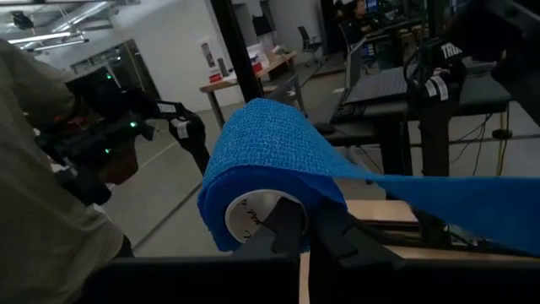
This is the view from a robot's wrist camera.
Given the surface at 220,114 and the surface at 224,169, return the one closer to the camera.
surface at 224,169
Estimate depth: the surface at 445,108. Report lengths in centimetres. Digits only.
47.8
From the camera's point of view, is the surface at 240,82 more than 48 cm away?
Yes.
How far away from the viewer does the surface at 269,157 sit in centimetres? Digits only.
9.4
